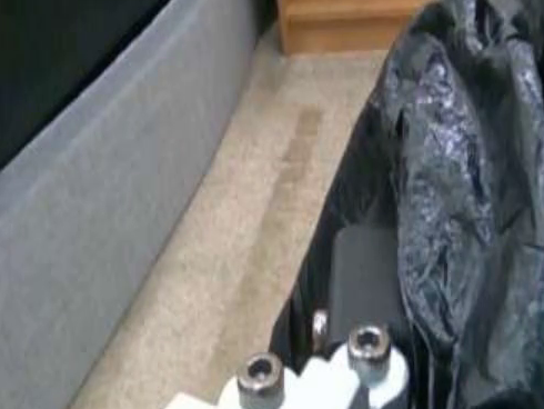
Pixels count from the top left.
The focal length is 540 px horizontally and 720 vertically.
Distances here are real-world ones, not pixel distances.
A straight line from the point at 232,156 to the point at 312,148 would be 13.1 cm long.
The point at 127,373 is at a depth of 62.0 cm.
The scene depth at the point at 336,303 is 10.5 cm.
